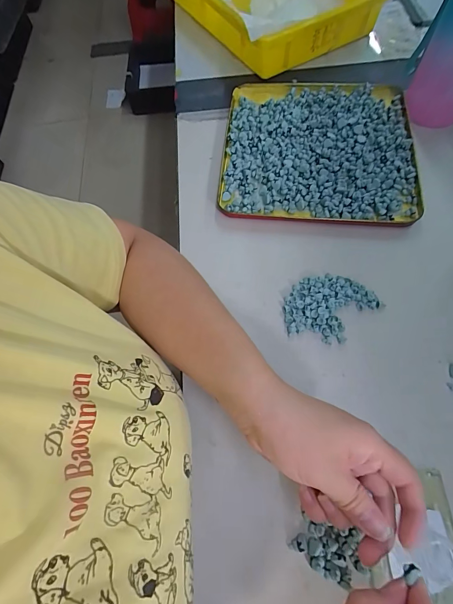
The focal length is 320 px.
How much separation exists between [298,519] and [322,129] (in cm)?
44.5

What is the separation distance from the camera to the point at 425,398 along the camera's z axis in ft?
0.988

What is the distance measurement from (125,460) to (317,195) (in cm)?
33.9

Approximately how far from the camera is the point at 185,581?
20.7 cm

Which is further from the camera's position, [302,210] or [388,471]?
[302,210]

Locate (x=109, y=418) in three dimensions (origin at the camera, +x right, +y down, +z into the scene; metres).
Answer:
(-0.072, 0.072, 0.199)

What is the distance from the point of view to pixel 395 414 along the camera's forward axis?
299mm

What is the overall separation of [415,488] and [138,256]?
283 millimetres

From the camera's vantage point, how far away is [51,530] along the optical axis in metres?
0.152

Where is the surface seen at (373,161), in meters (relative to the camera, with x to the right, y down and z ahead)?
(0.183, -0.174, 0.401)

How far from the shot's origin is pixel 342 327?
328 mm

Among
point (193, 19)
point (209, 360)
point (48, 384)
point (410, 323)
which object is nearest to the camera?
point (48, 384)

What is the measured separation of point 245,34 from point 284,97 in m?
0.113

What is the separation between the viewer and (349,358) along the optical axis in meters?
0.320

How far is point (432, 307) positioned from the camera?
33.5cm

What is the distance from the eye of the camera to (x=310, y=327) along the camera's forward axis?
33.0cm

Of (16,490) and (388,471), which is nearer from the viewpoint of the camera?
(16,490)

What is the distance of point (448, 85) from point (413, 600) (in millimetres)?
512

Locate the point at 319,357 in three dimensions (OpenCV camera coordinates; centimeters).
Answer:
(9.2, 5.6, 32.2)

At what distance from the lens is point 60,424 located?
0.583 feet

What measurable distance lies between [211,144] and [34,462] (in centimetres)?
42.4

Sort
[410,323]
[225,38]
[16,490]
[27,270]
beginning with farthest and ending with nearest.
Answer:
1. [225,38]
2. [410,323]
3. [27,270]
4. [16,490]

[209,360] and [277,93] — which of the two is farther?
[277,93]
